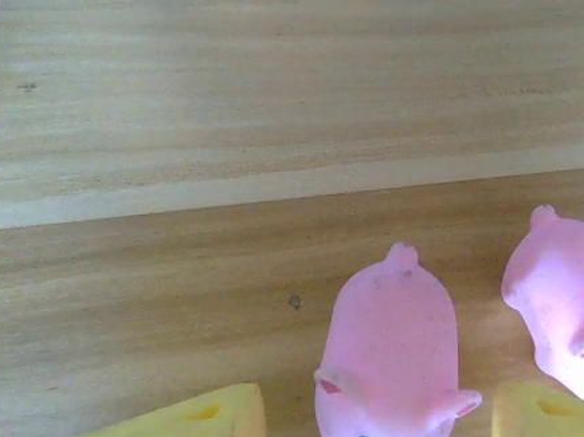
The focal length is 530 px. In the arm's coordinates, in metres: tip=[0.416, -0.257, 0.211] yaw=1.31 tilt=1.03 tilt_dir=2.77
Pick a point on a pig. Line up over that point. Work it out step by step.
Pig: at (390, 355)
Where the gripper would land: (372, 417)
Offset right in the picture ≈ 0.003 m
Offset up in the picture ≈ 0.012 m
Picture right, in the arm's axes = (cos(yaw), sin(yaw)) = (cos(1.31), sin(1.31)) = (0.258, 0.966)
Picture up, in the arm's axes = (-sin(yaw), cos(yaw)) = (-0.966, 0.258)
Move = offset right · picture right + offset up · picture up = 0.003 · (0.258, 0.966) + 0.012 · (-0.966, 0.258) = (-0.011, 0.006) m
New position = tip + move = (0.416, -0.257) + (-0.011, 0.006) = (0.405, -0.251) m
Distance to move = √((-0.011)² + 0.006²) = 0.013 m
Lined up already (within 0.02 m)? 0.013 < 0.02, so yes
